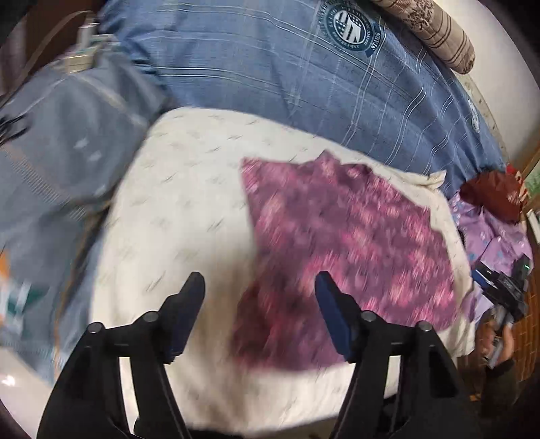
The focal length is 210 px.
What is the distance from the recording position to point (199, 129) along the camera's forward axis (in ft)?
1.086

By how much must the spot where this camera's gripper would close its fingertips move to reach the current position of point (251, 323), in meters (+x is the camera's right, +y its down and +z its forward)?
(-0.012, 0.065, 0.058)

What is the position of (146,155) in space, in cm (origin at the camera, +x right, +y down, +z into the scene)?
(-18.0, -10.3, 27.2)

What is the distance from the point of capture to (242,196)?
0.274 meters

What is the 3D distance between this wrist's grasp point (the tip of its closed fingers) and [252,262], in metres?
0.096

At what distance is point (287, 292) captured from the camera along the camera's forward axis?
20.5 centimetres

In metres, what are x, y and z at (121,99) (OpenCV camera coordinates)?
(-0.240, -0.207, 0.242)

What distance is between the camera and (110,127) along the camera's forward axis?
22.4 centimetres

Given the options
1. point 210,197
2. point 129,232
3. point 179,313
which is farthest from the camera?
point 210,197

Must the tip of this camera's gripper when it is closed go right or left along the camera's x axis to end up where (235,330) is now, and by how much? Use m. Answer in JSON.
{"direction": "left", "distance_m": 0.028}

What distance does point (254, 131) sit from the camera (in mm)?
363

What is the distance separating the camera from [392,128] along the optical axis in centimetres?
40.9

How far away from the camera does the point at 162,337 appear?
65 millimetres

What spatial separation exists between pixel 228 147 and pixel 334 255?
238 millimetres

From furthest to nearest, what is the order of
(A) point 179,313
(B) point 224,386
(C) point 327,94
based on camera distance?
(C) point 327,94 > (B) point 224,386 > (A) point 179,313

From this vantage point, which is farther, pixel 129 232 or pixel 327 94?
pixel 327 94

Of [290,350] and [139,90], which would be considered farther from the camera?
[139,90]

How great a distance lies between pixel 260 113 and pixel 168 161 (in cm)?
21.7

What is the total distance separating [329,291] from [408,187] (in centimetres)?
48.4

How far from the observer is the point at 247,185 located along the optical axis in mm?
276

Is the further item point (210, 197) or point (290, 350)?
point (210, 197)

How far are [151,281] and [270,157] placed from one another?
271mm

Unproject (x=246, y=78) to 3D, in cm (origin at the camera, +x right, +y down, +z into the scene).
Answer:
(-3.2, -26.9, 32.0)

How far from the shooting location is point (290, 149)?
37.3 cm

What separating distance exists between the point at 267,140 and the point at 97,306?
1.208 ft

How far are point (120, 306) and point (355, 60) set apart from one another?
1.844ft

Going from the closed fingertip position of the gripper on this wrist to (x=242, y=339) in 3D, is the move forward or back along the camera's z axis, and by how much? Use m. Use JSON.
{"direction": "forward", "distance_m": 0.048}
